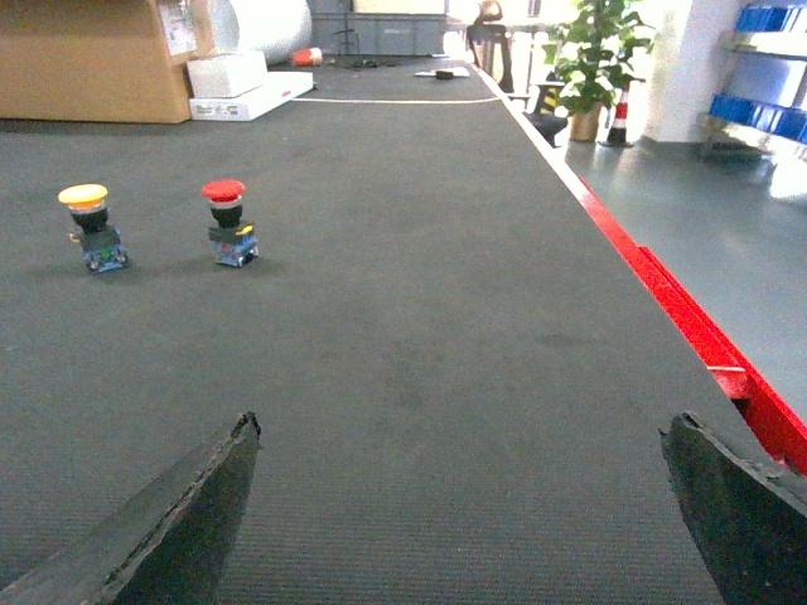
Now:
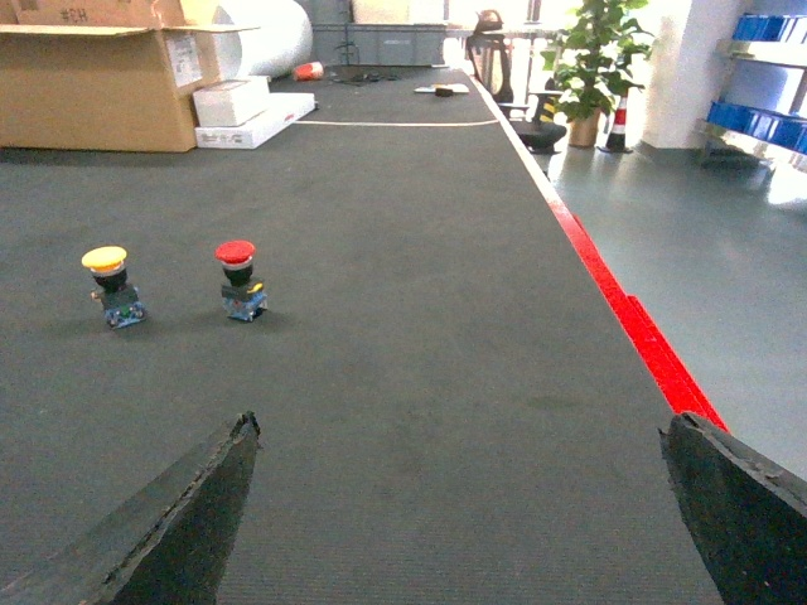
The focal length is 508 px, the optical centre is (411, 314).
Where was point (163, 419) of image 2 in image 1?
[141, 354]
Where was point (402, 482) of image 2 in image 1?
[401, 414]
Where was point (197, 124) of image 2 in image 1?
[191, 95]
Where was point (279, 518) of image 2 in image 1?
[264, 448]
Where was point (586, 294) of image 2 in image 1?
[595, 245]
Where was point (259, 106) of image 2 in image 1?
[255, 80]
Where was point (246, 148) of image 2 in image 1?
[242, 120]
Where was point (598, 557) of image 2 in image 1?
[618, 487]
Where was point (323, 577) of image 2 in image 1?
[311, 506]
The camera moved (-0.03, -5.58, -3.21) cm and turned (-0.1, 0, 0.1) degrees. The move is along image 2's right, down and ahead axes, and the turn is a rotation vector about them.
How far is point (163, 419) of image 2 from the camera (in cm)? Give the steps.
Same point in image 1: (141, 354)
Lens distortion: small
Corrected for the turn = (141, 354) rotated by (0.1, 0, -0.1) degrees = (141, 354)
Parallax in y = 354 − 419 = -65 px
Pixels from centre = 354 − 314 = 40 px
Depth = (focal length × move down − pixels from centre × move ahead) ÷ parallax = (508 × (-5.58) − 40 × (-3.21)) ÷ (-65) = (-2834.64 − (-128.4)) ÷ (-65) = -2706.24 ÷ (-65) = 41.6 cm
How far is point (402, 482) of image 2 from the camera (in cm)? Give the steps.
Same point in image 1: (401, 414)
Lens distortion: small
Corrected for the turn = (401, 414) rotated by (0.1, 0, -0.1) degrees = (401, 413)
Parallax in y = 413 − 482 = -69 px
Pixels from centre = 413 − 314 = 99 px
Depth = (focal length × move down − pixels from centre × move ahead) ÷ parallax = (508 × (-5.58) − 99 × (-3.21)) ÷ (-69) = (-2834.64 − (-317.79)) ÷ (-69) = -2516.85 ÷ (-69) = 36.5 cm
